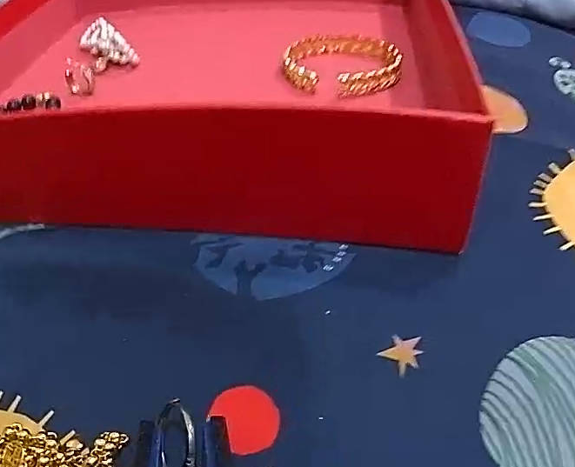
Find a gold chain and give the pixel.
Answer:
(50, 452)

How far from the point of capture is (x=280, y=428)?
0.422ft

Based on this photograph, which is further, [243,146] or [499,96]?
[499,96]

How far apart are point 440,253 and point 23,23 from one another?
277 millimetres

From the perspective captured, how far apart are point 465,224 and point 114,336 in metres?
0.11

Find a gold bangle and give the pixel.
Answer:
[344,64]

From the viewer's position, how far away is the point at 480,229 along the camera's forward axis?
0.18 m

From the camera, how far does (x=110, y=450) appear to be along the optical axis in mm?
123

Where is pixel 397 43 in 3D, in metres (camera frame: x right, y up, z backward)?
(0.066, 0.109, -0.291)

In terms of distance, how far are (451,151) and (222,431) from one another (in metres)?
0.09

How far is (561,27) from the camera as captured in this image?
327 mm

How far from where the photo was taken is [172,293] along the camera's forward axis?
159 millimetres

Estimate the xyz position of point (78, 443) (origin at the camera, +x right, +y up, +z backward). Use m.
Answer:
(-0.053, -0.055, -0.125)

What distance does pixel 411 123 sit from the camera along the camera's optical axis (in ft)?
0.45

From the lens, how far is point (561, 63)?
28.5cm

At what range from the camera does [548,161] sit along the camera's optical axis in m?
0.21

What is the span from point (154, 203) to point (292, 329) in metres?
0.06

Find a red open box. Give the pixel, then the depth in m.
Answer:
(180, 174), 0.160 m

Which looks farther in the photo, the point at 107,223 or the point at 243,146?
the point at 107,223

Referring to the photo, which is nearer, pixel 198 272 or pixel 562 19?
pixel 198 272
